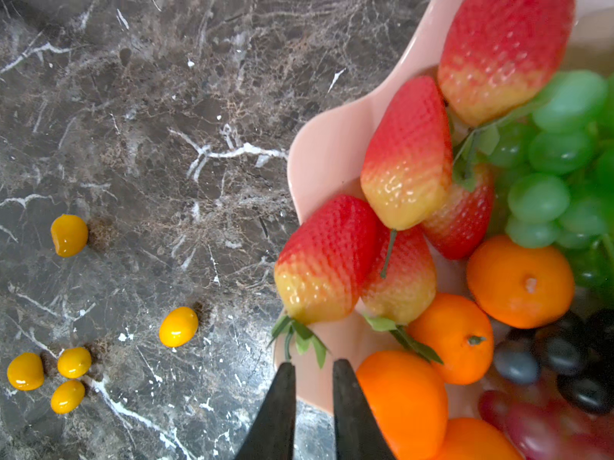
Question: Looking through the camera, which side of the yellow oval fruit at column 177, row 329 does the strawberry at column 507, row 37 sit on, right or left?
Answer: right

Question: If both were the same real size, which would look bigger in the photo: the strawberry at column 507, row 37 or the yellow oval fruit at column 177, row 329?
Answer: the strawberry

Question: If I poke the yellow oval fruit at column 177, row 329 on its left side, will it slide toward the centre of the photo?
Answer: yes

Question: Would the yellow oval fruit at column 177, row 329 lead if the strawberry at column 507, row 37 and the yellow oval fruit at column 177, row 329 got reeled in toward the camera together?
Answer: no

